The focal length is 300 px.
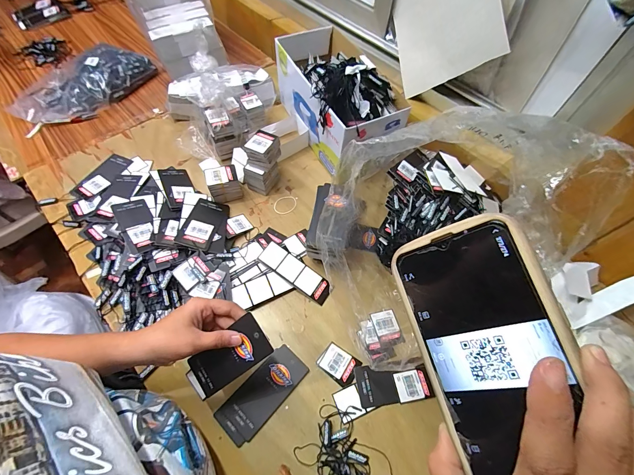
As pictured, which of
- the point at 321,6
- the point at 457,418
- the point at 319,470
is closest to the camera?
the point at 457,418

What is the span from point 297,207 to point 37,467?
0.43m

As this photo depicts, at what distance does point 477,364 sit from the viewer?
178 millimetres

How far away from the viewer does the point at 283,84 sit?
635mm

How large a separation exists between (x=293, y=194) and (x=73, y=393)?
410 mm

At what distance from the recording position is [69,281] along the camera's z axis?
134.4 cm

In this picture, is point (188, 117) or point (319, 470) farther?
point (188, 117)

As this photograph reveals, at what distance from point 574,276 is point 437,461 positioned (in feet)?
1.37

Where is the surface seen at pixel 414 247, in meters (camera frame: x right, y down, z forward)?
(0.065, 0.007, 0.201)

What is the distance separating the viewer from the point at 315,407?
0.38 metres

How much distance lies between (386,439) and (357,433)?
37 millimetres

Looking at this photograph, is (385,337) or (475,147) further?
(475,147)

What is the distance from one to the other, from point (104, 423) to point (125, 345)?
9.3cm

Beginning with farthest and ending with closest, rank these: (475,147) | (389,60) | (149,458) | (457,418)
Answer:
(389,60) > (475,147) > (149,458) > (457,418)

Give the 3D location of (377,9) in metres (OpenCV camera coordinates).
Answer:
(0.120, -0.450, 0.591)

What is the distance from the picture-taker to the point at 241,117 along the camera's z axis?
0.58 metres

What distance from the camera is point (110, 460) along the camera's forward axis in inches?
7.79

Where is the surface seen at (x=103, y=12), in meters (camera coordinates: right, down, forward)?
(-0.615, -0.647, 0.865)

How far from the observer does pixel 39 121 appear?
0.61 metres

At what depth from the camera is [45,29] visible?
2.660 feet

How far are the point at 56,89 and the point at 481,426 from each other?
2.862ft

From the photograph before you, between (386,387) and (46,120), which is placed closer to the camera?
(386,387)

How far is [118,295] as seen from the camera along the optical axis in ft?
1.41
